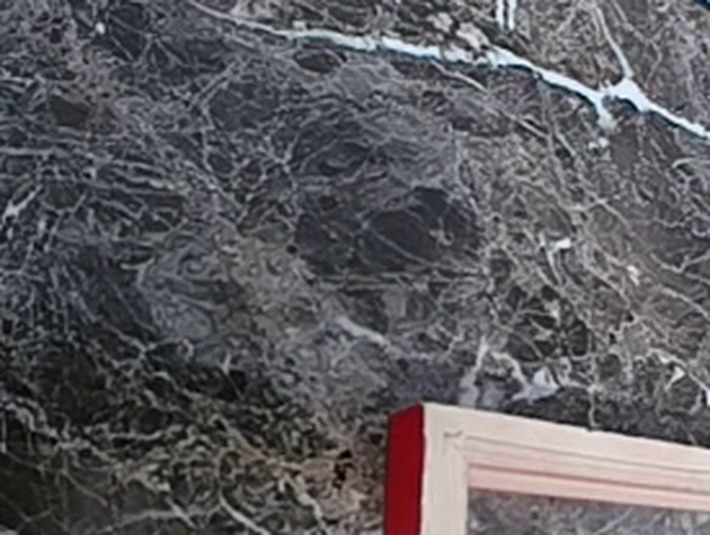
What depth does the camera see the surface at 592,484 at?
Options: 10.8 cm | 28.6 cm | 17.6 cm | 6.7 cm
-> 28.6 cm
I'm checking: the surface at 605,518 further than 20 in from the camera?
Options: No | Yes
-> No
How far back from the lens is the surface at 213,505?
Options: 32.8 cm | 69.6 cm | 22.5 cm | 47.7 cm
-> 22.5 cm
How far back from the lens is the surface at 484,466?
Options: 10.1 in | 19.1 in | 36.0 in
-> 10.1 in
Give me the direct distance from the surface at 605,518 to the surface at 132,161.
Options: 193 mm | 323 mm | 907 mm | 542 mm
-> 193 mm
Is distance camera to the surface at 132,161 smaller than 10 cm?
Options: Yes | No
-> No
